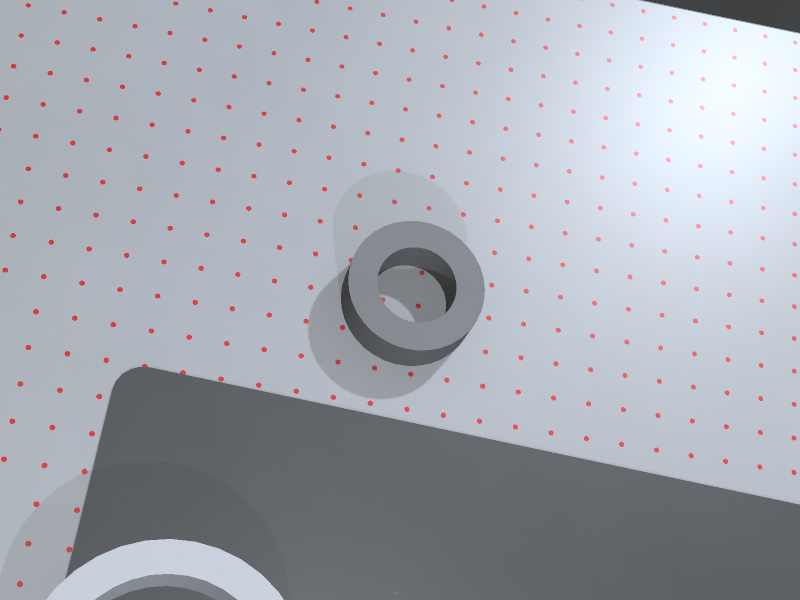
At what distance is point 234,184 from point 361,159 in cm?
5.5

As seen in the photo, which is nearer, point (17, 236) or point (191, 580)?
point (191, 580)

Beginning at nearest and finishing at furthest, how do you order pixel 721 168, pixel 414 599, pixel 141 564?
pixel 141 564 → pixel 414 599 → pixel 721 168

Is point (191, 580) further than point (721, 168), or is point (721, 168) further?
point (721, 168)

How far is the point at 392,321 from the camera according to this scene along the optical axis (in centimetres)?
57.1

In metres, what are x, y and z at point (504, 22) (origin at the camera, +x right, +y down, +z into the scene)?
(0.047, -0.124, 0.654)

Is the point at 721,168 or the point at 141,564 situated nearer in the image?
the point at 141,564

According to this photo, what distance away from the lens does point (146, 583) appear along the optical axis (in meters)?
0.527

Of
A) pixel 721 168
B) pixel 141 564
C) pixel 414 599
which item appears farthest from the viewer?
pixel 721 168

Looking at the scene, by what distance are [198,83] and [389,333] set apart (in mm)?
138

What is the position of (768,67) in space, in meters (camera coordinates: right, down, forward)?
(0.169, -0.107, 0.673)

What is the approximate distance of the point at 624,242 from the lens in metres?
0.626

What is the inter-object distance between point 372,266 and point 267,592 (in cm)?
13.6

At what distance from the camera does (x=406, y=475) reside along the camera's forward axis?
0.569m

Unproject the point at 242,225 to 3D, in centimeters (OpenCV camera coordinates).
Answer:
(-6.4, -3.0, 59.5)

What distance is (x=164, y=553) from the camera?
51.7cm

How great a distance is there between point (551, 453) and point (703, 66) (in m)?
0.202

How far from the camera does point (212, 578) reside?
51.7cm

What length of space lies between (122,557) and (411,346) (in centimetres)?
13.6

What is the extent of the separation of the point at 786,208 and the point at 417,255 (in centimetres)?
17.4

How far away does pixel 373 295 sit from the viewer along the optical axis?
1.883 ft

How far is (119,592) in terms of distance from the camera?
525 mm

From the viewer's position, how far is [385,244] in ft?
1.912
